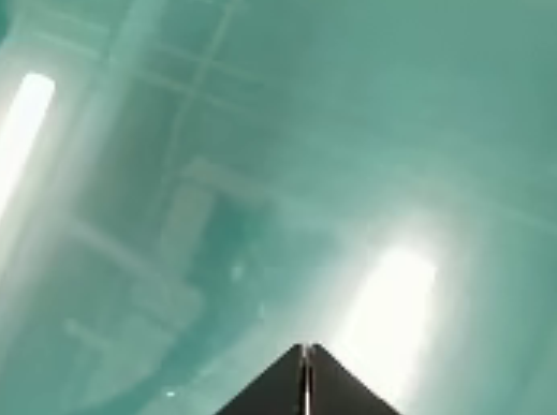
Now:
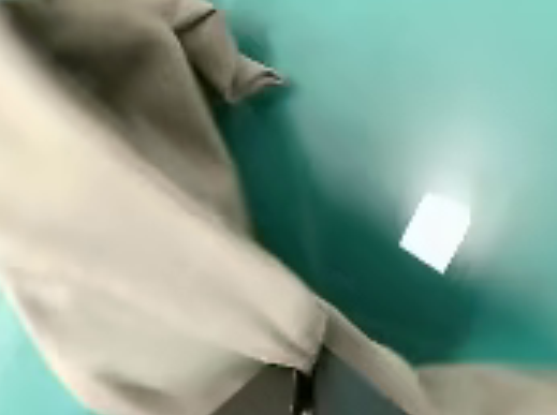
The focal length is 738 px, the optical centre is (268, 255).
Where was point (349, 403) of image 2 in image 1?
on the gripper
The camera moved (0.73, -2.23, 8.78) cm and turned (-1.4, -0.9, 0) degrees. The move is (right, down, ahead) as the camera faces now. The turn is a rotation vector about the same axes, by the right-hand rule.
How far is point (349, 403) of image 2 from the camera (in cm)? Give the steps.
In image 1: it moves with the camera, so can't triangulate
Depth: about 13.4 cm
